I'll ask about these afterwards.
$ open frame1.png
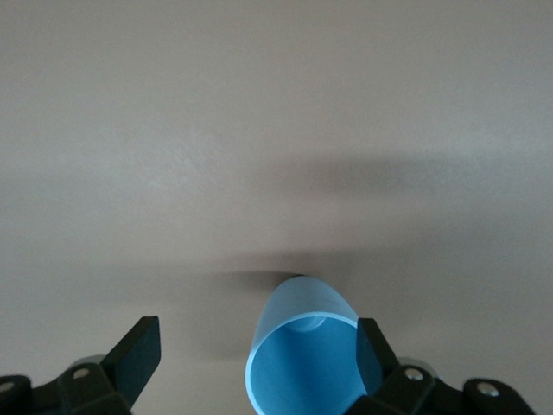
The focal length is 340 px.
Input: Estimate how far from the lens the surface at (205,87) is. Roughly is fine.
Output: 254 mm
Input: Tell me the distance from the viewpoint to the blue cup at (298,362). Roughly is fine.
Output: 235 mm
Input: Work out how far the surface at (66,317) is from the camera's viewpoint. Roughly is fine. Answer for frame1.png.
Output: 271 mm
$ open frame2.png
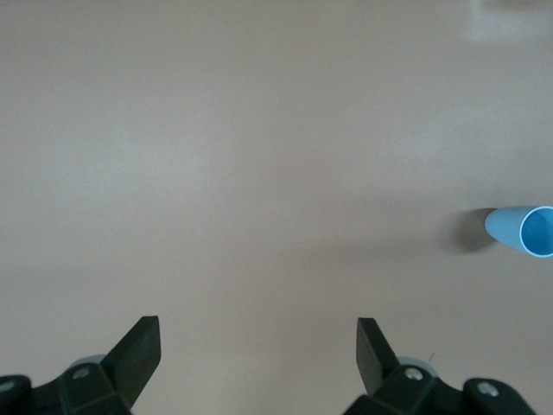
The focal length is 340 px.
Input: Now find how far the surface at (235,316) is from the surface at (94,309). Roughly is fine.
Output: 254 mm
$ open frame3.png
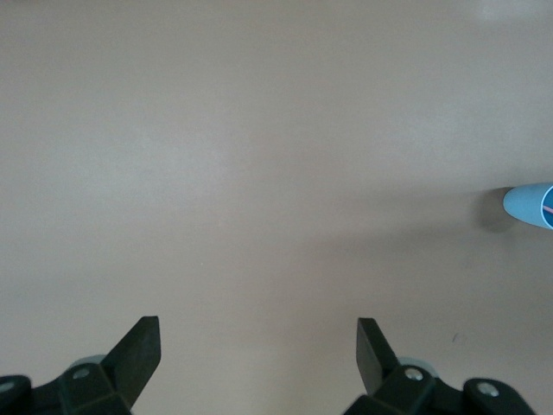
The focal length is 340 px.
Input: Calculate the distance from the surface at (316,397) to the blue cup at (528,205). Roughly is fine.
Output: 504 mm
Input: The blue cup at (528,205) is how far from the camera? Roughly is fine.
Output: 540 mm
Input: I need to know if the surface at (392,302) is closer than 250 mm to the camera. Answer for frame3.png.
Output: no
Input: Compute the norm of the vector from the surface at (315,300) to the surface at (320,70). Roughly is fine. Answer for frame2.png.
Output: 405 mm
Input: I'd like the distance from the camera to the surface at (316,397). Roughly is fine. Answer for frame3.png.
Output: 634 mm
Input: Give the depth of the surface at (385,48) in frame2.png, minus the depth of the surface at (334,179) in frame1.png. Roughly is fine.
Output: 311 mm
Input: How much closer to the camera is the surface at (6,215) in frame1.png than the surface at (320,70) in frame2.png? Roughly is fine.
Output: 313 mm
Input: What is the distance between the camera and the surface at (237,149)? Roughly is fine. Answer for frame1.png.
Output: 260 mm
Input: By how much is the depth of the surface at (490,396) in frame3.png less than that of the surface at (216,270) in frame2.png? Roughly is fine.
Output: 503 mm
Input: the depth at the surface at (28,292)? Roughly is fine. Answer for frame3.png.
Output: 606 mm
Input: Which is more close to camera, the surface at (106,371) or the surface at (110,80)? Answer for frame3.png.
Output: the surface at (106,371)
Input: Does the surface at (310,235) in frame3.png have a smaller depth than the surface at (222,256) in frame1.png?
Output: no
